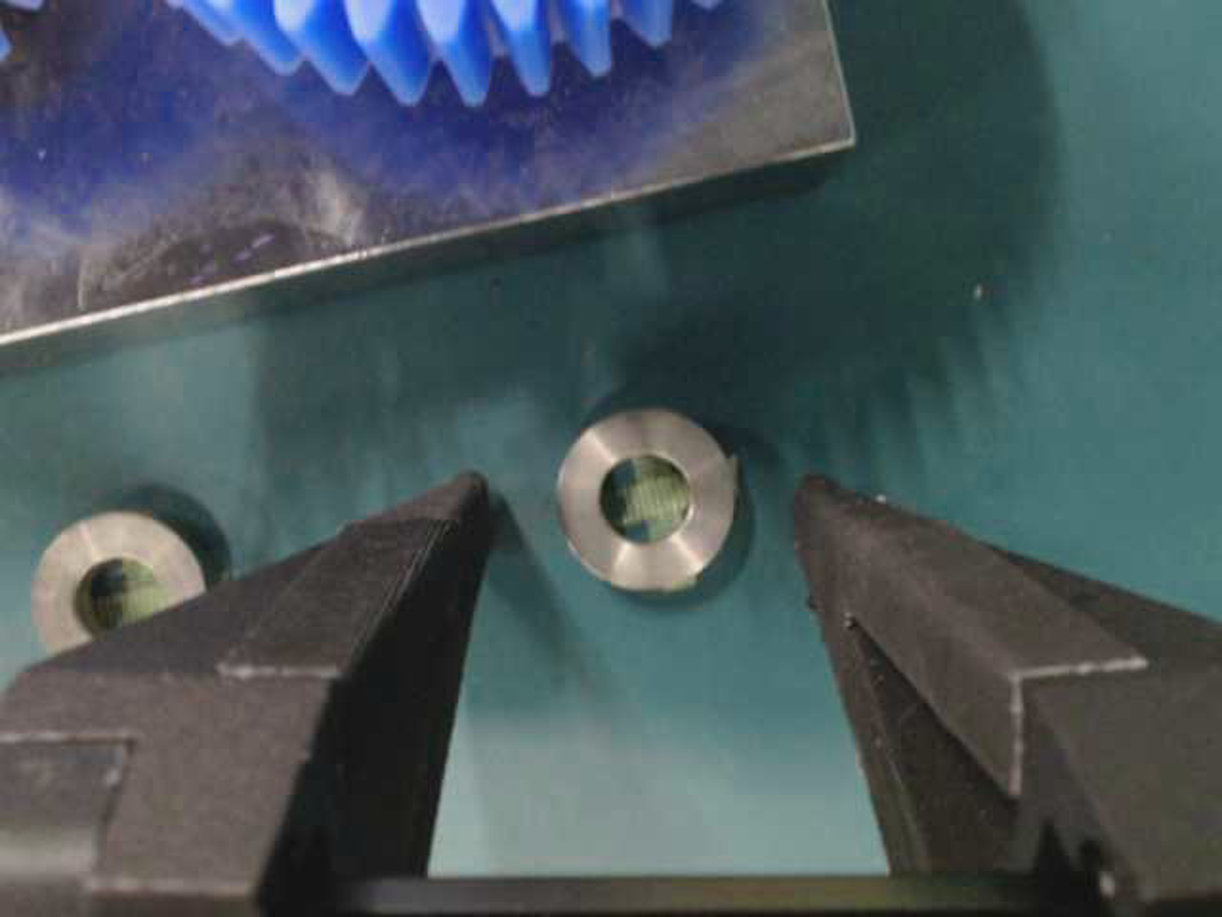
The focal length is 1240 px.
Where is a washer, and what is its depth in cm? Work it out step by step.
Pixel: (650, 495)
Edges: (647, 409), (647, 591)
Apparent size = 591 - 409 = 182 px
Real size ≈ 2.5 cm
Distance from the camera = focal length · real size / apparent size = 1240 · 2.5 / 182 = 17.0 cm
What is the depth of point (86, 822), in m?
0.073
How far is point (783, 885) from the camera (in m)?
0.077
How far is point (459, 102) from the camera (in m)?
0.152
